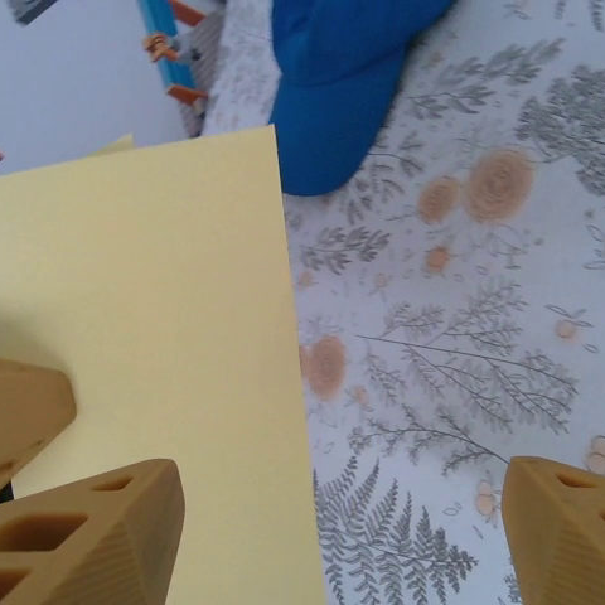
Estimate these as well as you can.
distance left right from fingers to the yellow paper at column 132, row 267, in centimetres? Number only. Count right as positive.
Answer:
-6.4
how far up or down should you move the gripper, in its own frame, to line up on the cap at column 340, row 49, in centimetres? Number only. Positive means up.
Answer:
7.7
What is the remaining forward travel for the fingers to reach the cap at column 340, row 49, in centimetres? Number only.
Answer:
30.0
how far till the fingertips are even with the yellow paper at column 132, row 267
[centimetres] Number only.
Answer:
7.1
